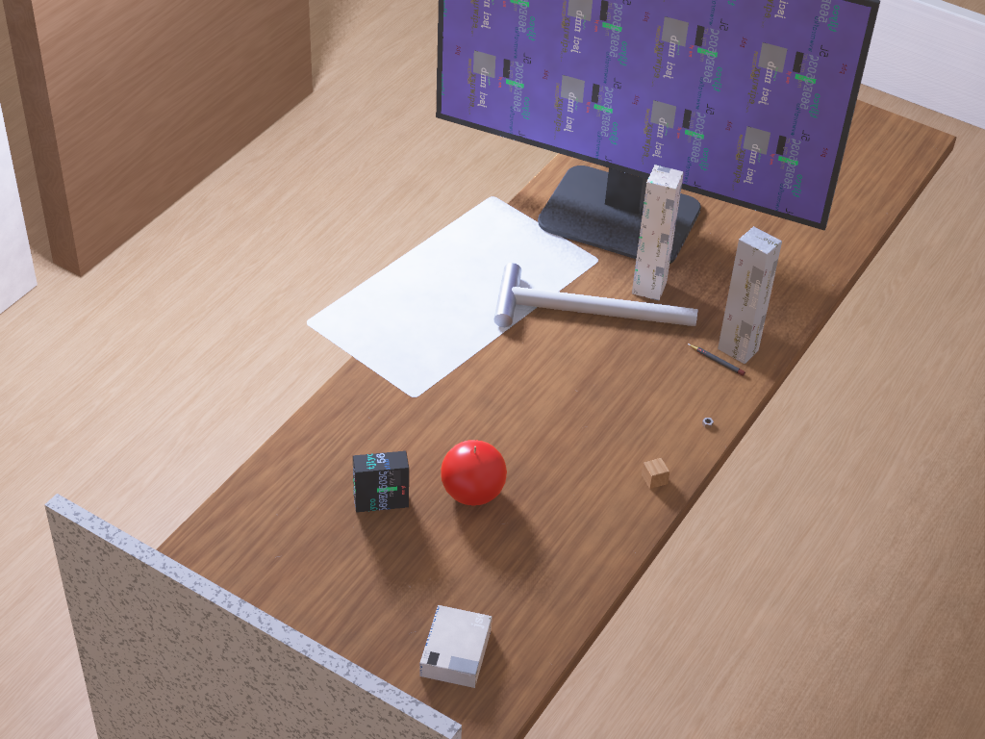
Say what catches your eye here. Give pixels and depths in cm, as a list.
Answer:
- box (657, 232): 233.3 cm
- hammer (580, 303): 237.5 cm

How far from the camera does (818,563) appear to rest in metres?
3.055

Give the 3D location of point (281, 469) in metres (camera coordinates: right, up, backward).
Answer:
(-0.274, -0.129, -2.160)

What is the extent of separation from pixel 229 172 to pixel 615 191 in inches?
58.88

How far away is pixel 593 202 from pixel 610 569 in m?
0.703

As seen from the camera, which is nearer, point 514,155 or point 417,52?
point 514,155

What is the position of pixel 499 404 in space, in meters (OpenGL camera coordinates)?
(0.010, -0.048, -2.258)

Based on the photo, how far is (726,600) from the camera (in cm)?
298.5

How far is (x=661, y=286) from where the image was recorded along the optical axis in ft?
7.866

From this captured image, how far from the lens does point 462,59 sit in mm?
2466

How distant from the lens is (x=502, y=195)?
3.770m

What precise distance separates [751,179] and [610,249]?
23.6cm

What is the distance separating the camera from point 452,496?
6.909 feet

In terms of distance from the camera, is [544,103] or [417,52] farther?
[417,52]

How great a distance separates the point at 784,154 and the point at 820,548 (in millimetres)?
988

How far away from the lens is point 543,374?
7.552 feet

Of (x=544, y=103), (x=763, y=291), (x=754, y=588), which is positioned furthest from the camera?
(x=754, y=588)

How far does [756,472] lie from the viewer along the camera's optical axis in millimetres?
3206
